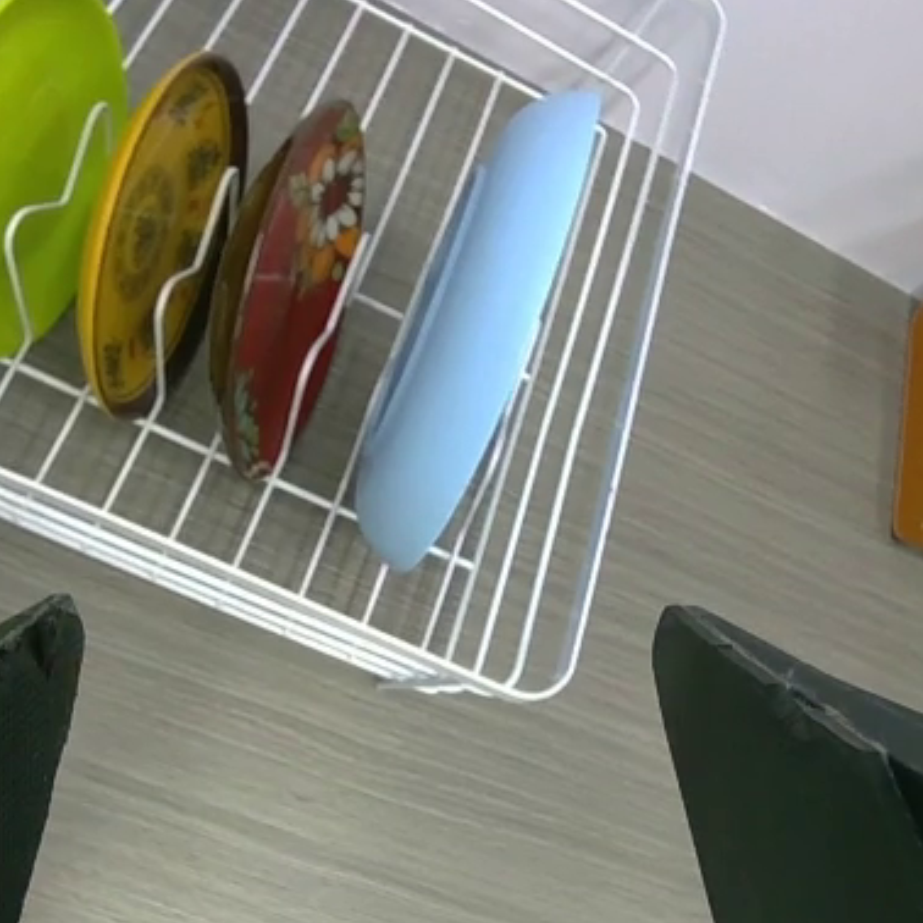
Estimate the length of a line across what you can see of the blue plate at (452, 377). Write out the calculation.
Physical size ≈ 16.8 cm
Edge pixels: (379, 554), (569, 93)
Apparent size = √((569 - 379)² + (554 - 93)²) = 499 px
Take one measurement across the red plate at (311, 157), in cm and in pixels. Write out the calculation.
Physical size ≈ 13.9 cm
Edge pixels: (225, 437), (344, 103)
Apparent size = √((344 - 225)² + (437 - 103)²) = 355 px
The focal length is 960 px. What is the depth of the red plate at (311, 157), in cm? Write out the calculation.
Depth = focal length · physical size / apparent size = 960 · 13.9 / 355 = 37.6 cm
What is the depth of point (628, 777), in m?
0.459
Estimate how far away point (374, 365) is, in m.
0.487
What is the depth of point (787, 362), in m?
0.590
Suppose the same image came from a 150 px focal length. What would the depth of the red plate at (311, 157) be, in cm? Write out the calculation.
Depth = focal length · physical size / apparent size = 150 · 13.9 / 355 = 5.9 cm
